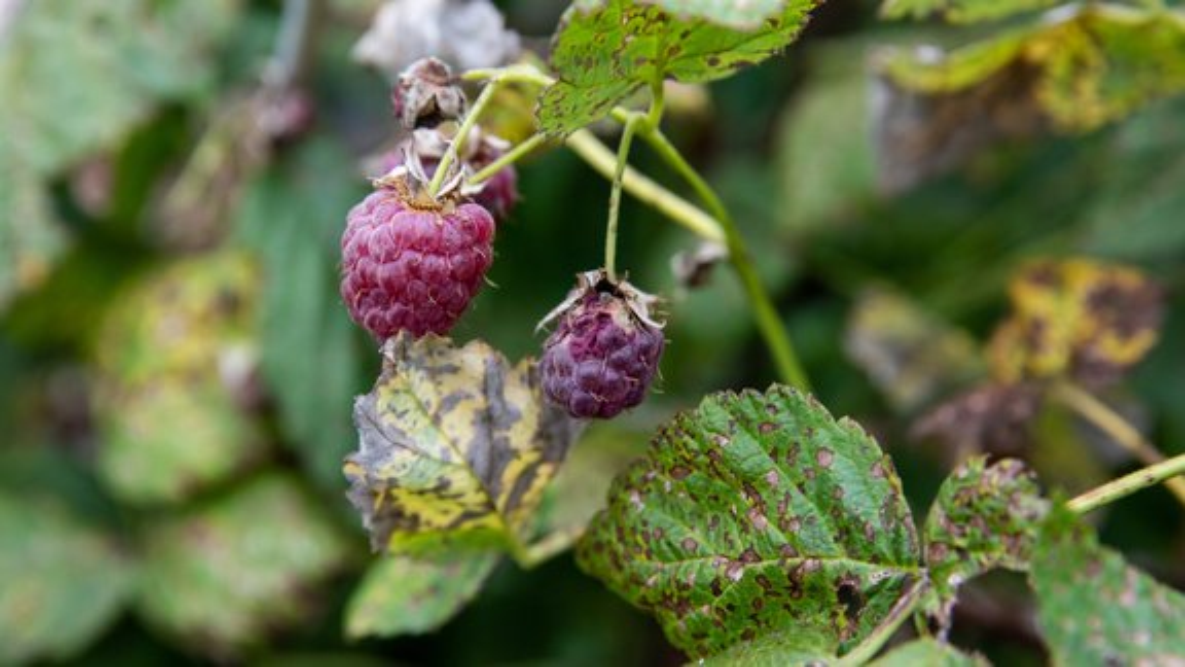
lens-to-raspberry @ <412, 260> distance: 23.8 centimeters.
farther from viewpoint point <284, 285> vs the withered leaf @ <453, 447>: Point <284, 285>.
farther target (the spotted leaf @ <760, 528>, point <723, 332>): Point <723, 332>.
